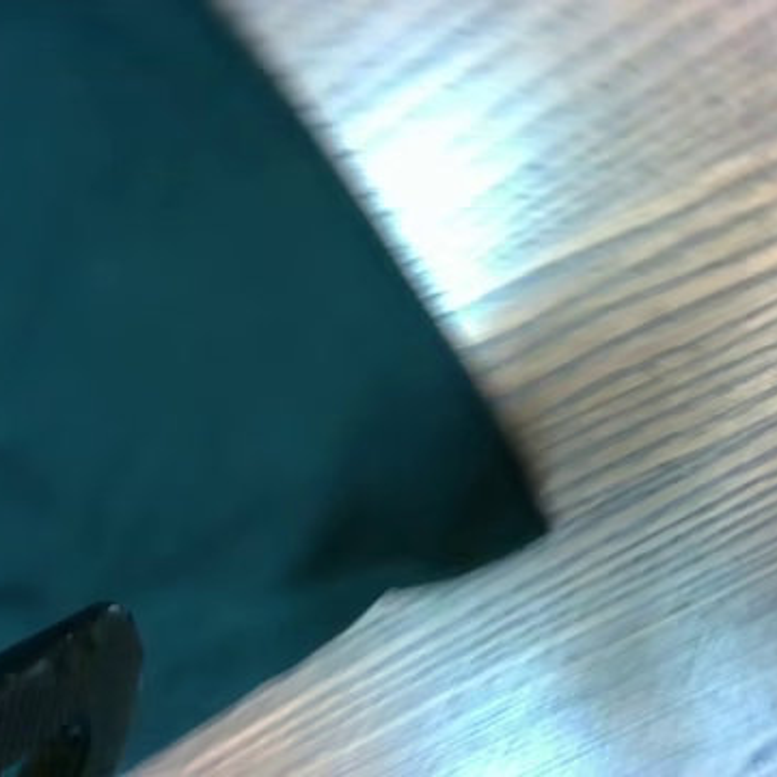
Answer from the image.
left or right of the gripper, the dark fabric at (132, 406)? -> left
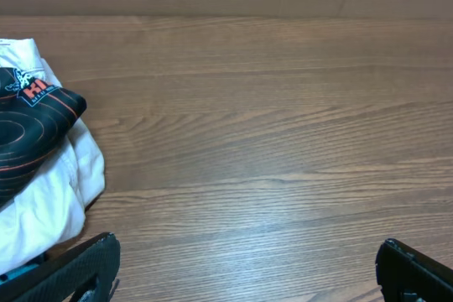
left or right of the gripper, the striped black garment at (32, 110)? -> left
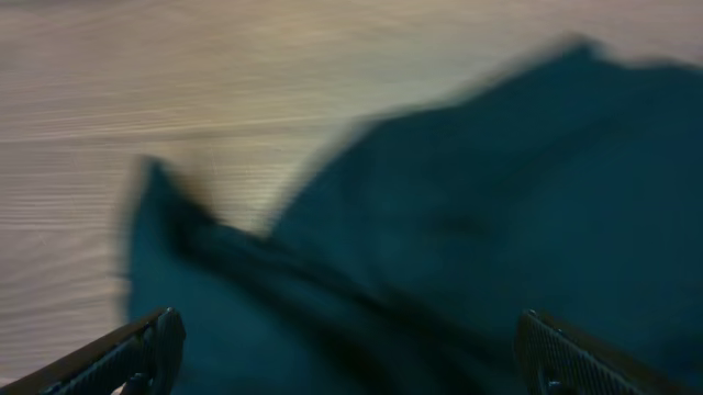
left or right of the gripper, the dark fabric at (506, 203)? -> right
